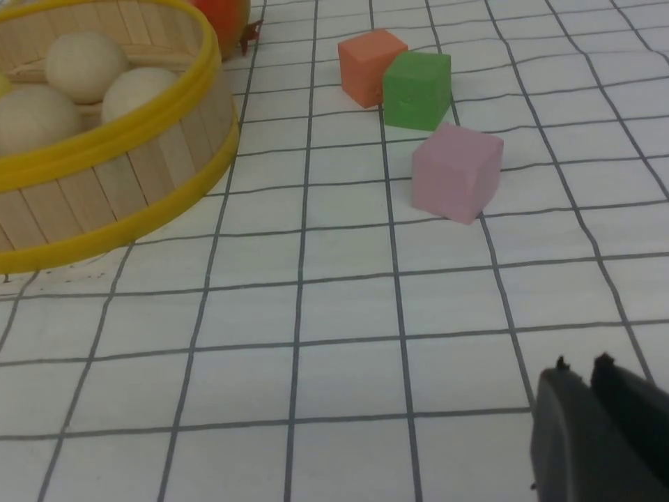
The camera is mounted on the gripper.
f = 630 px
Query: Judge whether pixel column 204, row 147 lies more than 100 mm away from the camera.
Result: yes
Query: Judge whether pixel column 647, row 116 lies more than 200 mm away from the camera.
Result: yes
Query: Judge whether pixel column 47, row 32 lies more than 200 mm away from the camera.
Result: yes
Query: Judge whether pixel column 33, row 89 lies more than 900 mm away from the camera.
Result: no
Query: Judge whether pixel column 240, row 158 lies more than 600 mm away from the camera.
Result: no
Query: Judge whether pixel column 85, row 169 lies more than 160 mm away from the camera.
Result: yes
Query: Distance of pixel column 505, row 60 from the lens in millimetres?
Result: About 461 mm.
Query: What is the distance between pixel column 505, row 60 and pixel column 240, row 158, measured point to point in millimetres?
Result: Best guess: 207 mm.
